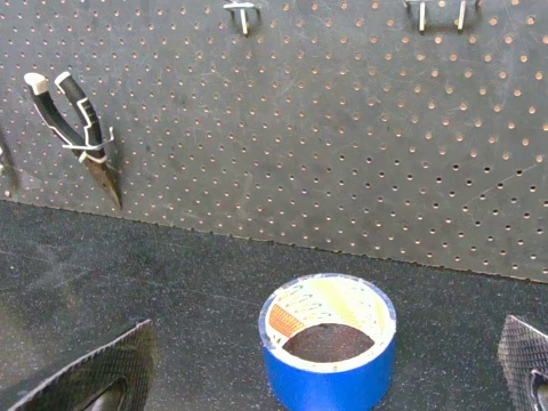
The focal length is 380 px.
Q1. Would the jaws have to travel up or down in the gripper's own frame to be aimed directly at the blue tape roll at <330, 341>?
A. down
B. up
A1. A

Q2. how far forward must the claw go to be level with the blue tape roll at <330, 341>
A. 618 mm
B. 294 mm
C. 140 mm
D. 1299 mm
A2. C

